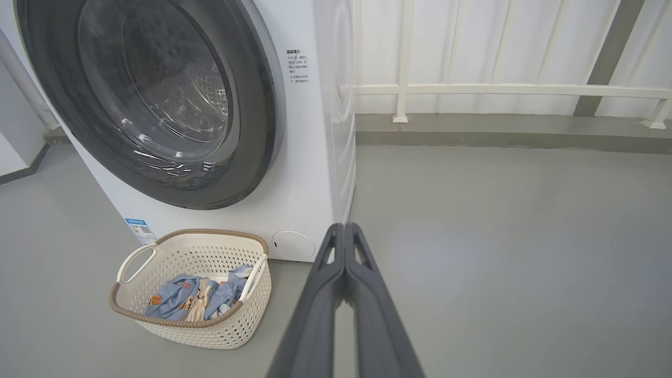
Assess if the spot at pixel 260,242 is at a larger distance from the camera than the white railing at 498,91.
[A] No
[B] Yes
A

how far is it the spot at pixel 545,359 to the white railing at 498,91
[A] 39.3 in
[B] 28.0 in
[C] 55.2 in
A

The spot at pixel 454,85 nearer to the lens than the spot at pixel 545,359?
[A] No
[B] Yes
A

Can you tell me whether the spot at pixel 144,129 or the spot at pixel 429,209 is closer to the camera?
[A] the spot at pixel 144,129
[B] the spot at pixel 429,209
A

